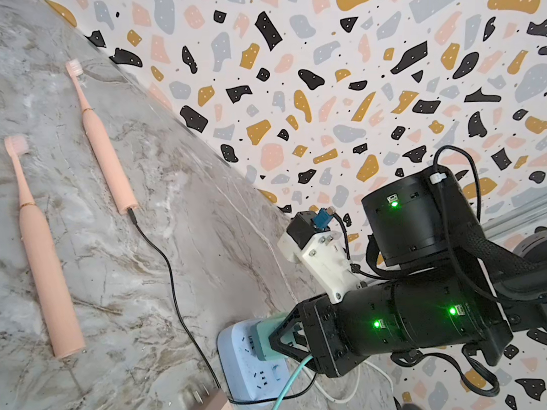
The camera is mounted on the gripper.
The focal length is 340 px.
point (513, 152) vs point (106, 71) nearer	point (106, 71)
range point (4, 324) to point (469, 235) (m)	0.357
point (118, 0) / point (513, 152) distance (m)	0.784
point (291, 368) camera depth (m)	0.505
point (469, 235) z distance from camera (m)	0.262
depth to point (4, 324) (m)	0.233
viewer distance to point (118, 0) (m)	0.512
